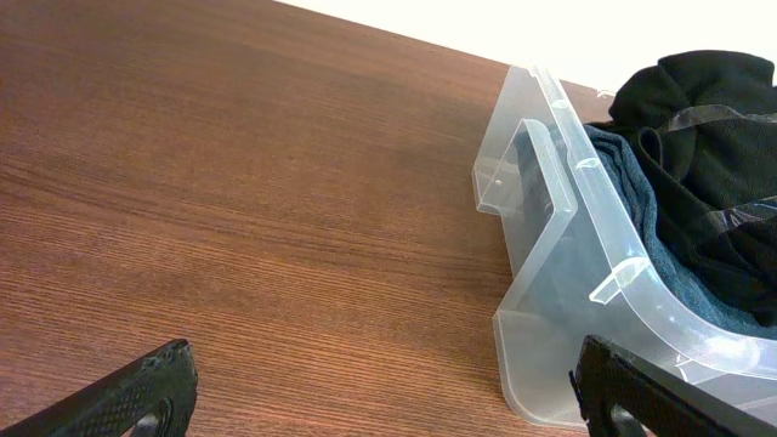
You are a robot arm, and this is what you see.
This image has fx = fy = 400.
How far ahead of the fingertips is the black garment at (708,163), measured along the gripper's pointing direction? 15.3 cm
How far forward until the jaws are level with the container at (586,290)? 7.5 cm
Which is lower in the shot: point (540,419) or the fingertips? Point (540,419)
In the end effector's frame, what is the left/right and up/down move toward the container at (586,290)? Right 9.0 cm; down 3.5 cm
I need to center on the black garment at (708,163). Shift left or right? Right
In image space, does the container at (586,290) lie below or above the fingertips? Above
